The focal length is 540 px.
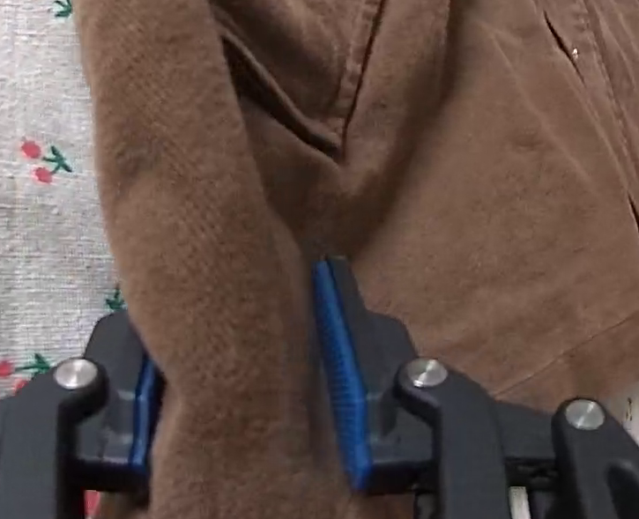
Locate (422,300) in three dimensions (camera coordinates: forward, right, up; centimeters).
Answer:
(15.6, 3.0, -1.2)

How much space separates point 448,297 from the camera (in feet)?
0.525

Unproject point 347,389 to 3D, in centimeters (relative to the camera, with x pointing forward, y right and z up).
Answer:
(8.6, 0.5, -2.1)

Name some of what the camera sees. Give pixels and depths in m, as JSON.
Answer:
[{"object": "large brown jacket", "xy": [402, 8], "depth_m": 0.156}]

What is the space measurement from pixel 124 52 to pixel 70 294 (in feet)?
0.191

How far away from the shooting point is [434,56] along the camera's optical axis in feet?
0.526

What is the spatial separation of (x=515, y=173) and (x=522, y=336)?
5.5cm

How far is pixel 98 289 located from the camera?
117 mm

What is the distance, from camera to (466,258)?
0.539ft

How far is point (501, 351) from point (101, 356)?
0.123 meters

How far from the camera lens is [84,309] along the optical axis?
11.5cm

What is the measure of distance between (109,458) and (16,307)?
55 mm

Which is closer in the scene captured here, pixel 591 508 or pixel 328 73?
pixel 591 508

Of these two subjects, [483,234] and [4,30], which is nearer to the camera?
[4,30]

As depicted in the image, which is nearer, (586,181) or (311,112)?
(311,112)

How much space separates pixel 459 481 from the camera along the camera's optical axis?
6.5 cm

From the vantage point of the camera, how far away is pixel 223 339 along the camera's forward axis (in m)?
0.080

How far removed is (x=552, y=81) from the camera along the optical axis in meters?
0.198
